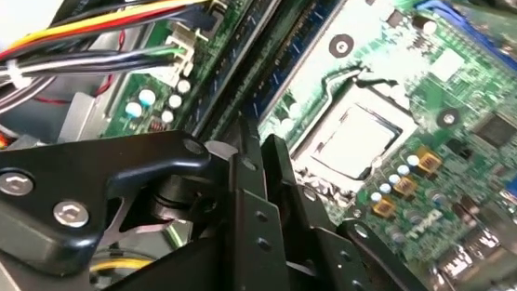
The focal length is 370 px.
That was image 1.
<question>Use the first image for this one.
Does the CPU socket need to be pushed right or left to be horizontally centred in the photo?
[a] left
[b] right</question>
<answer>a</answer>
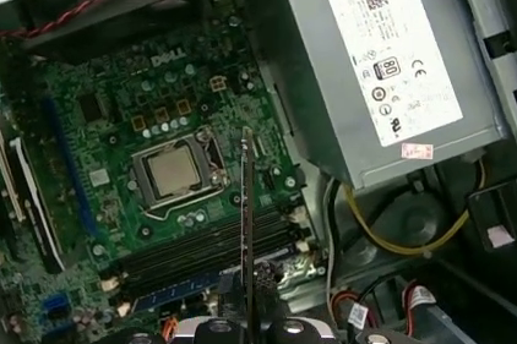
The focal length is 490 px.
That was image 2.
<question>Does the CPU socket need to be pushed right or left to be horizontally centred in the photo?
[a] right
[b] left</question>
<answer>a</answer>
